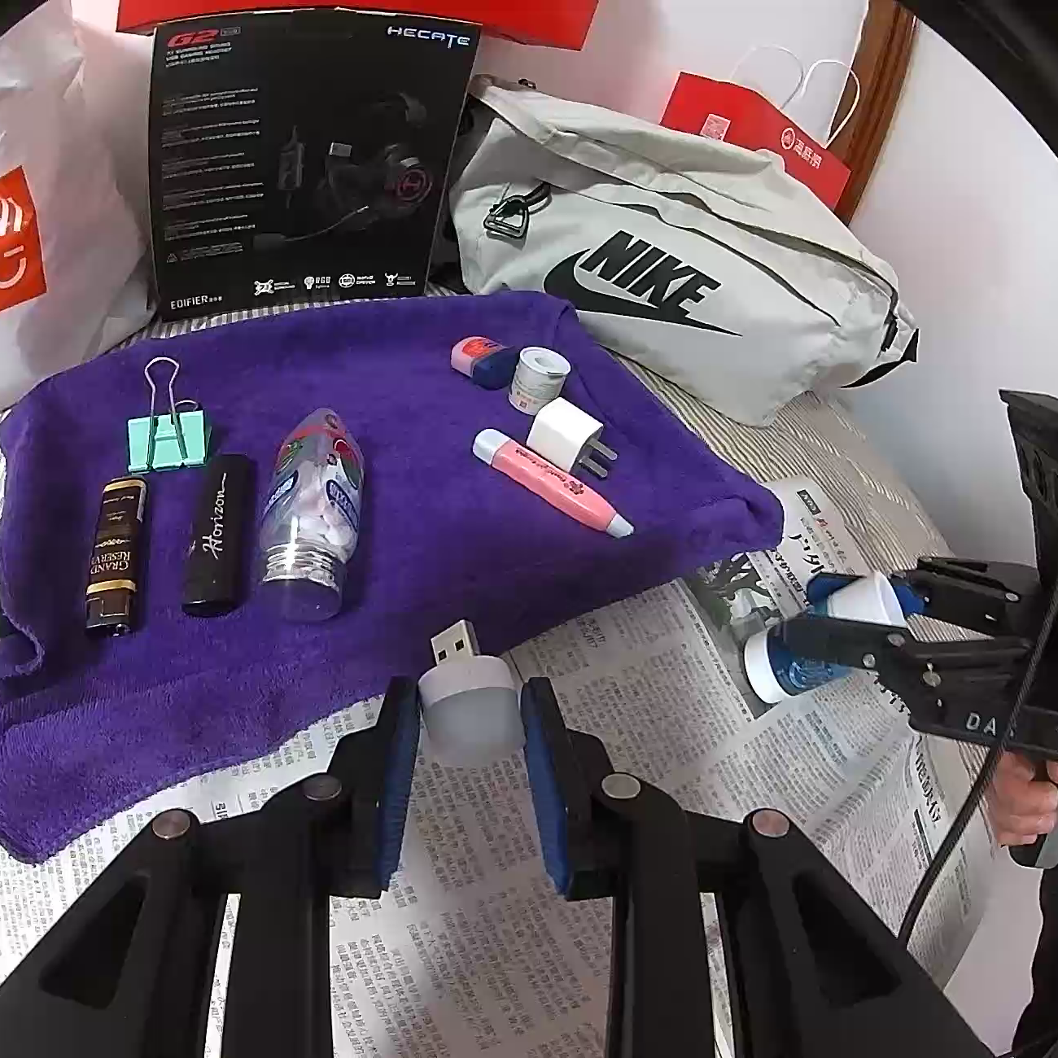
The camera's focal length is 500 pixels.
[request] By the rule that equal-sized things look smaller with distance, which of two equal-sized objects at these positions would seem smallest, the eraser or the gold-and-black lighter?
A) the gold-and-black lighter
B) the eraser
[reply] B) the eraser
[request] If depth is the z coordinate along the optical axis, pointing away from the lens, is the depth of the gold-and-black lighter higher than that of the tape roll?
A) yes
B) no
[reply] B) no
[request] If someone pokes the left side of the green clip from the camera's perspective, does it slide closer or farther with respect to the white charger?
A) closer
B) farther
[reply] A) closer
[request] A point one quarter of the way from the gold-and-black lighter toward the white charger lies on which side of the gold-and-black lighter, right or left?
A) right
B) left
[reply] A) right
[request] Say the black tube marked Horizon is blown leftward. Does it drift toward the middle or the edge of the image?
A) the middle
B) the edge
[reply] B) the edge
